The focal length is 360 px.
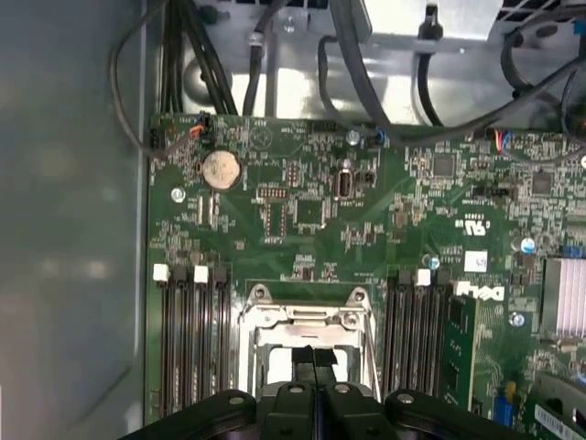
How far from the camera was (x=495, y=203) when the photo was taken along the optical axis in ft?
0.68

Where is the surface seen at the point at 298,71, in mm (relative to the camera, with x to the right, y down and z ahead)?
(3, -91, 215)

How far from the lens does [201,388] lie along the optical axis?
205 millimetres

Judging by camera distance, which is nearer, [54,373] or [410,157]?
[54,373]

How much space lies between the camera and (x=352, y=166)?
201 millimetres

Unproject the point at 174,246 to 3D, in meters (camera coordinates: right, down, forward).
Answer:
(-0.066, 0.012, 0.202)

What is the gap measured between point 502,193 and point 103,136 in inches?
7.96

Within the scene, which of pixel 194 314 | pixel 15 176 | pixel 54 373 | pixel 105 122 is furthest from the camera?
pixel 194 314

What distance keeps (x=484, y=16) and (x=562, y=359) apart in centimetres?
20.2

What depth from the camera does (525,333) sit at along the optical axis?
0.21 metres

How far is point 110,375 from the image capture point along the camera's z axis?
0.554ft

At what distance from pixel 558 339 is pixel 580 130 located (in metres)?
0.12

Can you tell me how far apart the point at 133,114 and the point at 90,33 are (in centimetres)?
4.8

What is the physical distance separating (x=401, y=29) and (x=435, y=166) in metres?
0.10

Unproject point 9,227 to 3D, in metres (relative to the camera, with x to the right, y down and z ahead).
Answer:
(-0.079, 0.001, 0.100)

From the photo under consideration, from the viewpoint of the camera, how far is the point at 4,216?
0.318 ft

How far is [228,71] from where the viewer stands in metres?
0.21

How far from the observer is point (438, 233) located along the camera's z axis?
0.21m

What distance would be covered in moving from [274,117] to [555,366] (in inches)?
8.69

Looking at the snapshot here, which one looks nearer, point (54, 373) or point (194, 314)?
point (54, 373)

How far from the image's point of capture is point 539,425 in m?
0.18

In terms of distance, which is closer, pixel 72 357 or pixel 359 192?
pixel 72 357

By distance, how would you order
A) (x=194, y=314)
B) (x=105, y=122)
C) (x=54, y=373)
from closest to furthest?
(x=54, y=373)
(x=105, y=122)
(x=194, y=314)
